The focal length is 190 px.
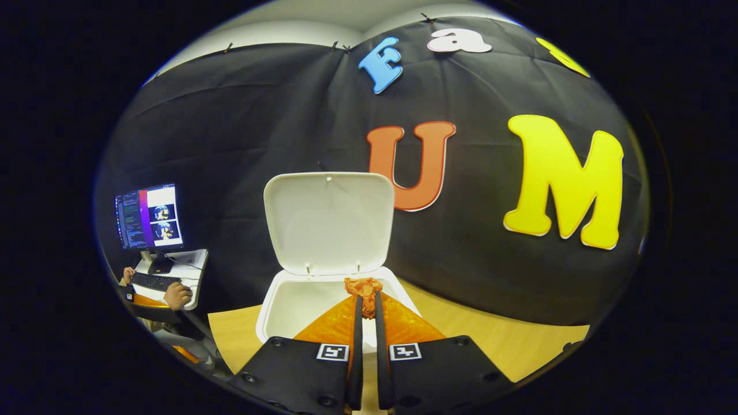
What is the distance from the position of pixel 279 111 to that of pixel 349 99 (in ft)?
1.309

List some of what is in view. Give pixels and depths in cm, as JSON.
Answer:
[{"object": "crumpled paper", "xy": [363, 288], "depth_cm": 13.7}]

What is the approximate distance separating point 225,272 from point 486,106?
1358 mm

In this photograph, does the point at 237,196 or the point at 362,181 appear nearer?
the point at 362,181

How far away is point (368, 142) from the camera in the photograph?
0.577 m

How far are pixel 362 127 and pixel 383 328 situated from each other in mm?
650

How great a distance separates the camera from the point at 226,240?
2.465 feet

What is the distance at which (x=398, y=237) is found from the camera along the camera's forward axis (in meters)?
0.561

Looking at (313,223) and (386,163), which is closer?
(313,223)

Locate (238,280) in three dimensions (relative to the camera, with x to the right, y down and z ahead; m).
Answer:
(-0.762, 0.444, 0.794)

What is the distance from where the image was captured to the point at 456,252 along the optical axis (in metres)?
0.431

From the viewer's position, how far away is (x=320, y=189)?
25.6 centimetres

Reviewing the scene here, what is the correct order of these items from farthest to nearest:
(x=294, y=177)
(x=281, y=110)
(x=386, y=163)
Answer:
(x=281, y=110) > (x=386, y=163) > (x=294, y=177)

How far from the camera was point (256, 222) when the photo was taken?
2.809 ft

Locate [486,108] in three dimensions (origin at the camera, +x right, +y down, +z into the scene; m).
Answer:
(0.273, -0.281, 0.306)

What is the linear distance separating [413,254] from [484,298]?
276 mm

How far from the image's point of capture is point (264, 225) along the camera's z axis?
2.899ft

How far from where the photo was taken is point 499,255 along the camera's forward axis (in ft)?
1.167
